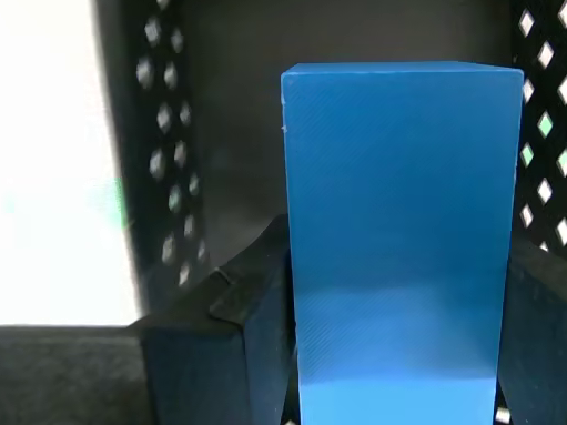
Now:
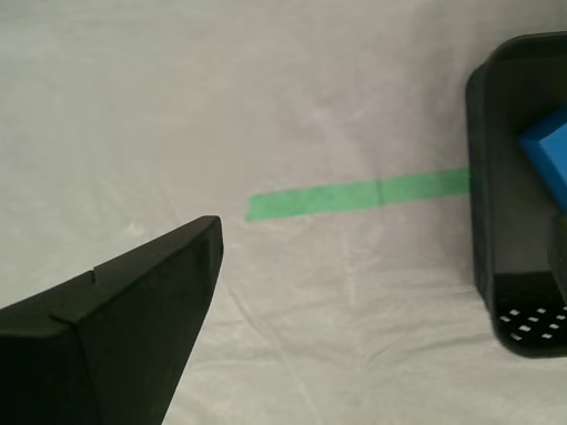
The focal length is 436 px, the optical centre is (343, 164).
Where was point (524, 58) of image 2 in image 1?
out of view
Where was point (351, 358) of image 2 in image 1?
out of view
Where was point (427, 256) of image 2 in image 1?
hidden
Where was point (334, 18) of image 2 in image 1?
out of view
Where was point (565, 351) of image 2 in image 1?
out of view
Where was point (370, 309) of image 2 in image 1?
out of view
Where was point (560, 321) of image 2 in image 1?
out of view
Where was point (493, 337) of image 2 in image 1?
out of view
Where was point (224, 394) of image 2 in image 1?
out of view
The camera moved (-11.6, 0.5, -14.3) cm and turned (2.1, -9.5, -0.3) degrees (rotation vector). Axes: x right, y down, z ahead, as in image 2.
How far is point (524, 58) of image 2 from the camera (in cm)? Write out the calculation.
Same point in image 1: out of view, so can't triangulate
Estimated depth ≈ 29.8 cm
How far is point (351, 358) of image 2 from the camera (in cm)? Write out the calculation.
Same point in image 1: out of view, so can't triangulate
Estimated depth ≈ 32.8 cm
